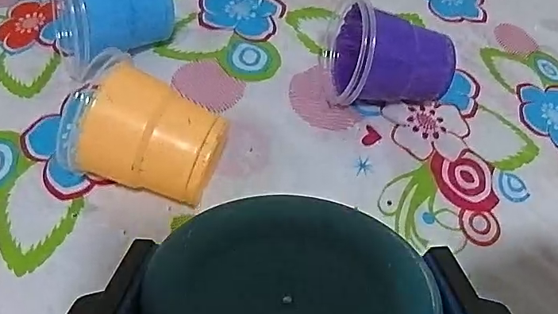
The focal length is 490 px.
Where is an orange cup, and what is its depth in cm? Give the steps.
Pixel: (148, 137)
Opposite edges: (124, 187), (157, 80)
Size in pixels = sqrt((157 - 124)^2 + (187 - 80)^2) = 112 px
Actual size: about 6.1 cm
Distance = focal length * actual size / size in pixels = 490 * 6.1 / 112 = 26.7 cm
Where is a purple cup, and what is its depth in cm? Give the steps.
Pixel: (390, 57)
Opposite edges: (390, 103), (394, 14)
Size in pixels = sqrt((394 - 390)^2 + (103 - 14)^2) = 89 px
Actual size: about 6.1 cm
Distance = focal length * actual size / size in pixels = 490 * 6.1 / 89 = 33.6 cm
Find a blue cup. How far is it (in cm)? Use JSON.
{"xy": [121, 17], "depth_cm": 31.8}
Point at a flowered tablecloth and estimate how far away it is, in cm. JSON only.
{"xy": [283, 141], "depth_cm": 32.4}
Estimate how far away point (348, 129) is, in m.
0.336
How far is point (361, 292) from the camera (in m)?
0.092
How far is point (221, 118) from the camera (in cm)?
26.8
